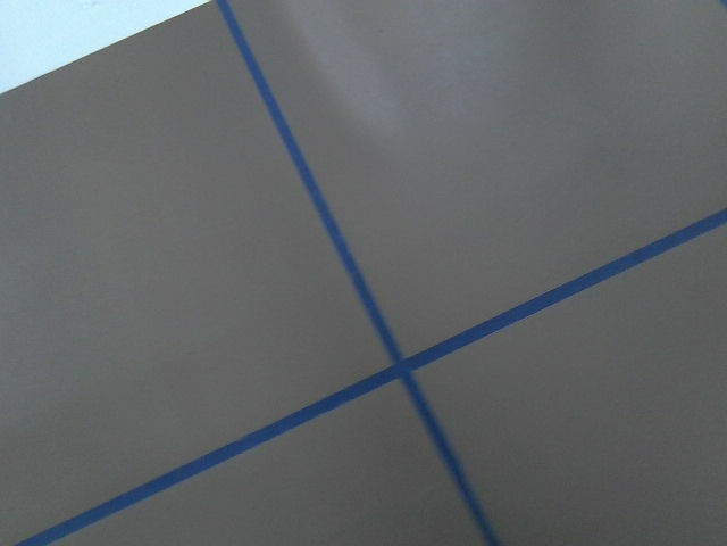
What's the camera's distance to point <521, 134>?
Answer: ~434 millimetres
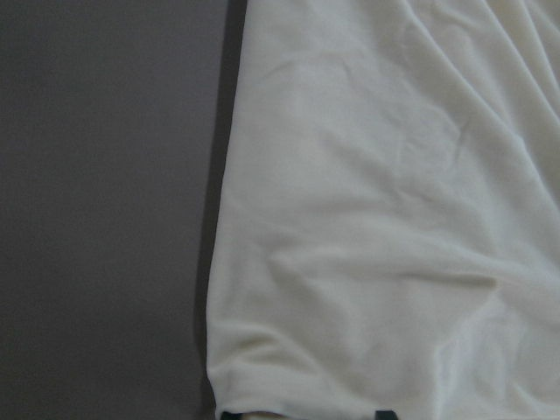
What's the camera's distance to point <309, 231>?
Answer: ~177 millimetres
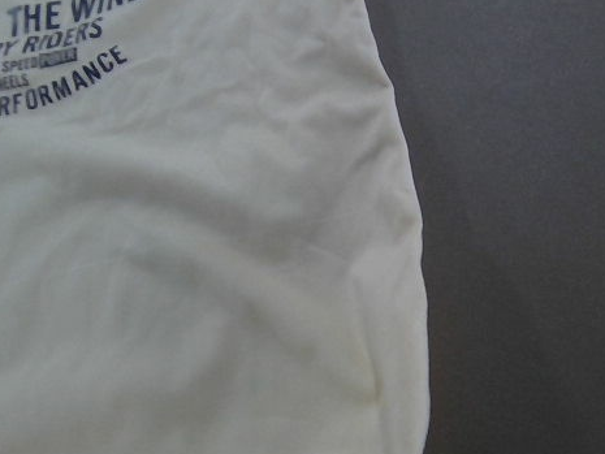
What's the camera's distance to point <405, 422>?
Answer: ~194 millimetres
